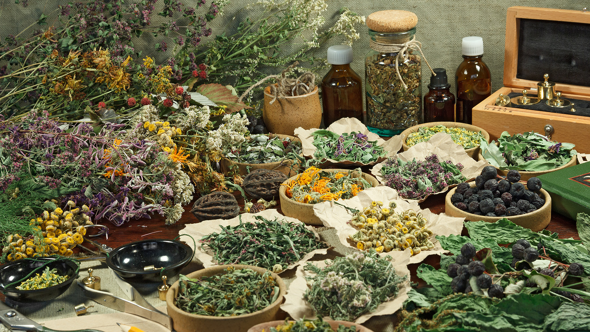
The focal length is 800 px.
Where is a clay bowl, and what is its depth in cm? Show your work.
Position in the image: (521, 220)
Edge pixels: (445, 208), (550, 217)
Apparent span = sqrt((550 - 445)^2 + (217 - 208)^2) = 105 px
True span ≈ 10.6 cm
Depth = focal length * true span / apparent span = 800 * 10.6 / 105 = 80.8 cm
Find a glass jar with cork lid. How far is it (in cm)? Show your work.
Position in the image: (393, 72)
Edge pixels: (393, 10), (393, 135)
Apparent span = 135 - 10 = 125 px
True span ≈ 15.8 cm
Depth = focal length * true span / apparent span = 800 * 15.8 / 125 = 101.1 cm
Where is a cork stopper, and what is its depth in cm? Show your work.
Position in the image: (392, 21)
Edge pixels: (365, 22), (417, 20)
Apparent span = sqrt((417 - 365)^2 + (22 - 20)^2) = 52 px
True span ≈ 6.4 cm
Depth = focal length * true span / apparent span = 800 * 6.4 / 52 = 98.5 cm
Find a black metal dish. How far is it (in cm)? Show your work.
Position in the image: (149, 257)
Edge pixels: (107, 264), (191, 254)
Apparent span = sqrt((191 - 107)^2 + (264 - 254)^2) = 85 px
True span ≈ 8.5 cm
Depth = focal length * true span / apparent span = 800 * 8.5 / 85 = 80.0 cm
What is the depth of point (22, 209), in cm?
82.9
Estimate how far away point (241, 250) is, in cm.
78.0
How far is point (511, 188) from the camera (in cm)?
82.1
